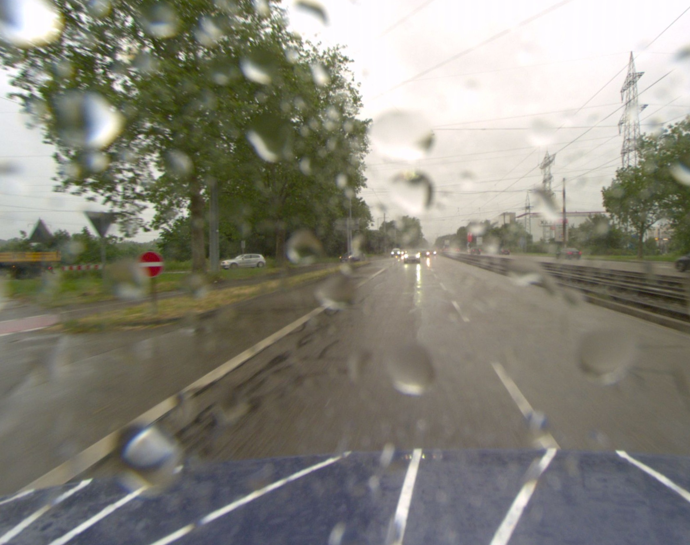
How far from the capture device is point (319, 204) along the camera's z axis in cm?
2731

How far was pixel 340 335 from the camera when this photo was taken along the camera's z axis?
7.93 meters

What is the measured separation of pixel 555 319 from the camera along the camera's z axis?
8.10 metres

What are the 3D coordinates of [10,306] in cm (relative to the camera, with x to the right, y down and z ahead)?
(-1096, 106, 1596)

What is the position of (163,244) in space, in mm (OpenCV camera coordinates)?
(-24073, -4084, 60811)

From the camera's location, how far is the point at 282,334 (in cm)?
834

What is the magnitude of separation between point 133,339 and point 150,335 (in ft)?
1.31

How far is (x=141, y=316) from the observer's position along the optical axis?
1048cm

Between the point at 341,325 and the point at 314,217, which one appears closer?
the point at 341,325

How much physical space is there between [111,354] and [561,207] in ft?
197

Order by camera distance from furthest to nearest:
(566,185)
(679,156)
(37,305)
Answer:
(566,185) → (679,156) → (37,305)

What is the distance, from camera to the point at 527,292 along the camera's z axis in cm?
1300

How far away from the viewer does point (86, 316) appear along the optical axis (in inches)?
490

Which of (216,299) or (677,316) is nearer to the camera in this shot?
(677,316)

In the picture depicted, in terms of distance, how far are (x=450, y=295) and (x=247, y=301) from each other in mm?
6502

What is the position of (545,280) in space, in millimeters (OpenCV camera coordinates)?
(10084, 436, 18246)

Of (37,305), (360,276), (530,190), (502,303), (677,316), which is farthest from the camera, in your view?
(530,190)

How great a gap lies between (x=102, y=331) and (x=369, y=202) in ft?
186

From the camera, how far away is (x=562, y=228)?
2472 inches

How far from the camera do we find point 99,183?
55.4ft

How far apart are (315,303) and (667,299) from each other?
1072cm

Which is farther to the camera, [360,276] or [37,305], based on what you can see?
[360,276]

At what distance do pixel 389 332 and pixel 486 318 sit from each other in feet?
8.11
